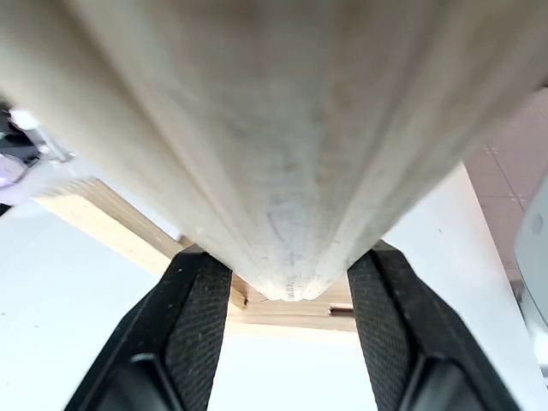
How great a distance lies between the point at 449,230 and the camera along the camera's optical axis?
1.299 feet

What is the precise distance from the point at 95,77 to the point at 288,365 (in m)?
0.32

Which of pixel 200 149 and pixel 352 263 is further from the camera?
pixel 352 263

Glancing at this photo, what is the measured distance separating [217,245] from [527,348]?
372 millimetres

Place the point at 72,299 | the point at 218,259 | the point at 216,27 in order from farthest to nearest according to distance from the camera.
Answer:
the point at 72,299
the point at 218,259
the point at 216,27

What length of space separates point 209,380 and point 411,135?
0.252 feet

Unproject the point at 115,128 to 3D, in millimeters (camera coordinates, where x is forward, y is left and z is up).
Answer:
(40, 25, 14)

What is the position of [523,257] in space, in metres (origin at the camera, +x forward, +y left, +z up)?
(0.281, -0.264, -0.039)

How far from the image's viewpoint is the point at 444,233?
1.295ft

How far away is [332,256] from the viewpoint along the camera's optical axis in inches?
2.79

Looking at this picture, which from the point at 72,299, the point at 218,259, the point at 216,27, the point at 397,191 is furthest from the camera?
the point at 72,299

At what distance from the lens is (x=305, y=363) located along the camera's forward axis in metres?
0.29

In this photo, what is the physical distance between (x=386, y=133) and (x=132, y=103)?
1.50 inches

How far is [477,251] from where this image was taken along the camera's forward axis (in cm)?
36.7

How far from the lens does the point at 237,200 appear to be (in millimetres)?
52

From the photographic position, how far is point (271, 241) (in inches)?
2.43

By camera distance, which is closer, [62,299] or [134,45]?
[134,45]

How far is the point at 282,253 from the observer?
0.218 ft

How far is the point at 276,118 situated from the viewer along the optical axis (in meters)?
0.04

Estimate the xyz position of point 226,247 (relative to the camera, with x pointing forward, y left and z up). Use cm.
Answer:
(6.7, 1.4, -0.7)

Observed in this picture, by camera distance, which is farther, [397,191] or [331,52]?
[397,191]

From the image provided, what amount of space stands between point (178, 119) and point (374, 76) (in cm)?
2.8

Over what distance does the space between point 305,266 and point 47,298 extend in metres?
0.51
